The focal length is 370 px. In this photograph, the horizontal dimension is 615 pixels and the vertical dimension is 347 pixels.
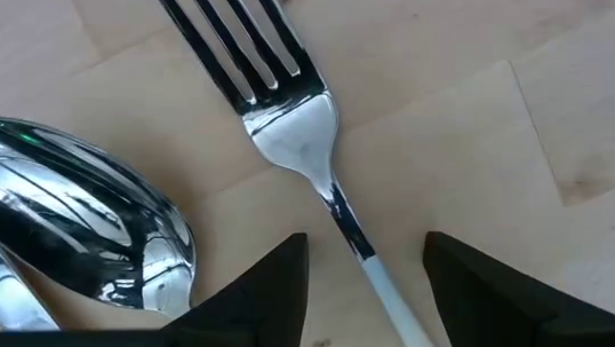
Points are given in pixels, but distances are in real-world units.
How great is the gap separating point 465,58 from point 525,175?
0.03 m

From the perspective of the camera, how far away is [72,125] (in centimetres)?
10.0

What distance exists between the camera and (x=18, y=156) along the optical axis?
0.09 m

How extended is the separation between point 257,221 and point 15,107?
0.07 m

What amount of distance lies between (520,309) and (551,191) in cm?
4.7

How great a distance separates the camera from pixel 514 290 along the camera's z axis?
0.07 meters

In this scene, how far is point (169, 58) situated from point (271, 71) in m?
0.03

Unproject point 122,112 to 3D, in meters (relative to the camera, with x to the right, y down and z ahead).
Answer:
(-0.047, -0.016, 0.098)

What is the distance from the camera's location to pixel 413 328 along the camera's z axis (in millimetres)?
101

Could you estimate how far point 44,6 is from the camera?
96mm

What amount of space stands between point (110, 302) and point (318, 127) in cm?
7.2

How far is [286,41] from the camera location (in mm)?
93

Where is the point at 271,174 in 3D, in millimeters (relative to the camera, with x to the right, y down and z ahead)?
(-9, 0, 98)

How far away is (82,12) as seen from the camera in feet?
0.31

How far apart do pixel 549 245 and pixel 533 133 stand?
0.101ft

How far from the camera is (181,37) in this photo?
9.4 centimetres

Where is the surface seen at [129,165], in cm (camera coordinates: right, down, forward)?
(-4.7, -0.2, 10.0)

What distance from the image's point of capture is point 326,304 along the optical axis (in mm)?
102
